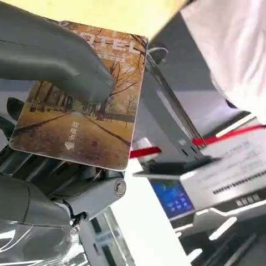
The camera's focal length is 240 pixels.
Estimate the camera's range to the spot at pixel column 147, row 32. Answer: 49.7 cm.
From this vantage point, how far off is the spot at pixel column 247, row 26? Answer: 56.5 cm.
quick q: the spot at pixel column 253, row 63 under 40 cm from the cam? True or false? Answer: False.
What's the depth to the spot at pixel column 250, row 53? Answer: 56.8 cm.
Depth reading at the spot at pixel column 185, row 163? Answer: 136.6 cm.
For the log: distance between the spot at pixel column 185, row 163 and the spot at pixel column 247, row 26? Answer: 89.9 cm.
